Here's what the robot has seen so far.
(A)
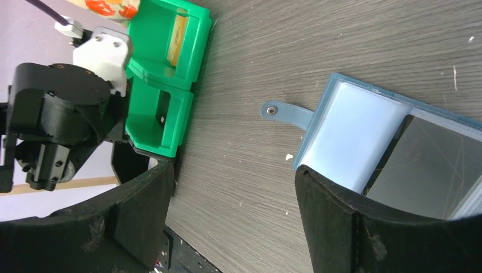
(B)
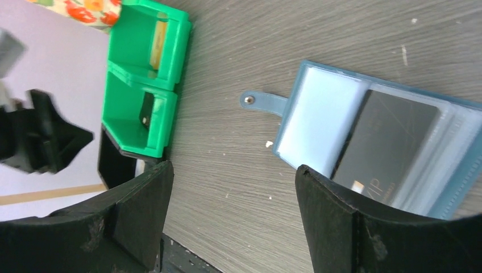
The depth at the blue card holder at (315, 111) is 22cm.
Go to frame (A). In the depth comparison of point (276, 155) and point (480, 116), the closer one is point (480, 116).
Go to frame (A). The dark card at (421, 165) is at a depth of 16cm.
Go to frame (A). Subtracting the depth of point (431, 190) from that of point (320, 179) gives -4cm.
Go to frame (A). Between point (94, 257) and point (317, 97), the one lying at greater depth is point (317, 97).
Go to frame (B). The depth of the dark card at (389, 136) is 17cm.
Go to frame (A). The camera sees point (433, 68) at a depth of 17cm.
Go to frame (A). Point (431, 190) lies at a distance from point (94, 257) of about 18cm.
